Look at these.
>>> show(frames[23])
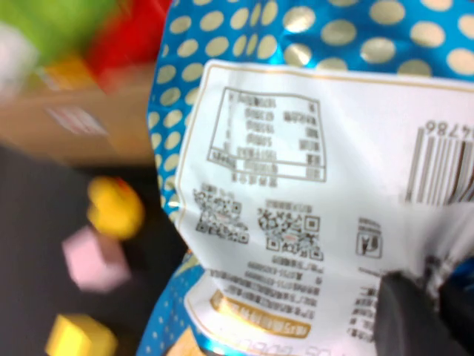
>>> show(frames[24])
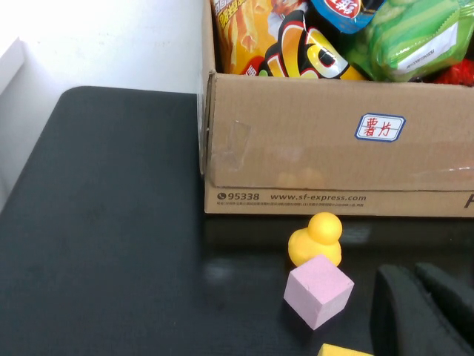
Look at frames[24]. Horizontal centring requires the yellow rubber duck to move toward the left.
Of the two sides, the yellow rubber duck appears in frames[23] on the left.
